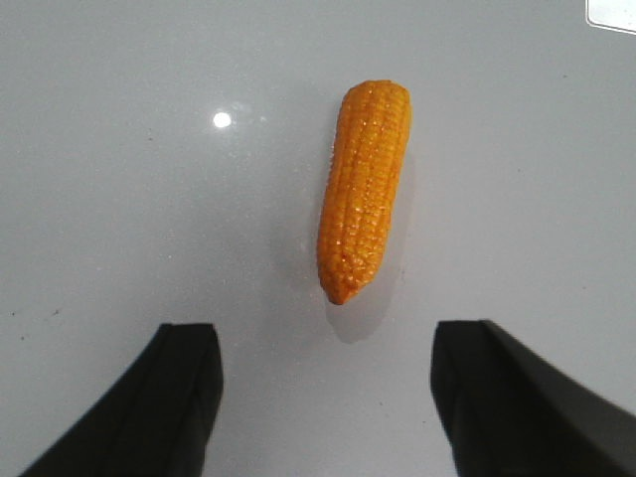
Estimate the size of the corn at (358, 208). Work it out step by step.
True size ~ 13.3 cm
Endpoints: (342, 303), (381, 80)
Size in the image = sqrt((381 - 342)**2 + (303 - 80)**2) = 226 px
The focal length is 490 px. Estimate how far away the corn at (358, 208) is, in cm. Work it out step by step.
Depth = focal length * true size / size in the image = 490 * 13.3 / 226 = 28.8 cm
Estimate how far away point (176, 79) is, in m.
0.337
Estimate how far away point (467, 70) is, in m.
0.348
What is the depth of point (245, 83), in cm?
33.8
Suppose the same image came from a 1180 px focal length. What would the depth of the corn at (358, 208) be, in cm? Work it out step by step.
Depth = focal length * true size / size in the image = 1180 * 13.3 / 226 = 69.4 cm
